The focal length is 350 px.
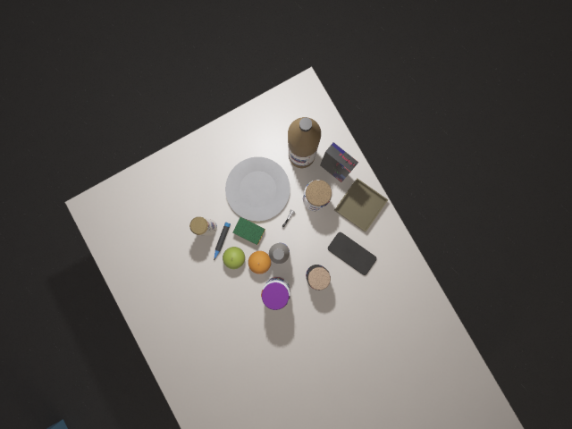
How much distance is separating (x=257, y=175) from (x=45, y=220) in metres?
1.492

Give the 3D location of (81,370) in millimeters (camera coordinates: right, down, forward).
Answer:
(-1094, 835, 1898)

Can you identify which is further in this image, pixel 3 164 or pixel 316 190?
pixel 3 164

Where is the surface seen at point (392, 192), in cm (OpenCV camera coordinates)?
(58.6, -12.0, 194.5)

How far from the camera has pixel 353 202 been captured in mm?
1137

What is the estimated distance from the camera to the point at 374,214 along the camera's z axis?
1133 millimetres

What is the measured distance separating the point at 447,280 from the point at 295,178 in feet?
4.015

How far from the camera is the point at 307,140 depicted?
0.889 m

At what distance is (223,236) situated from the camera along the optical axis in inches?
44.09

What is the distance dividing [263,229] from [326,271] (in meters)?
0.237

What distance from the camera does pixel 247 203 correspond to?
3.741 ft

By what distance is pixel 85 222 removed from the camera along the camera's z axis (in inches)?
45.16

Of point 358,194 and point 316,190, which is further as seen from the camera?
point 358,194

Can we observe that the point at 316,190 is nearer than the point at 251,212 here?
Yes

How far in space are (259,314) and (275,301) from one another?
0.566 feet

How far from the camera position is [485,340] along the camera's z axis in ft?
6.172

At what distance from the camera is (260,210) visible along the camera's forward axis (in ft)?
3.720
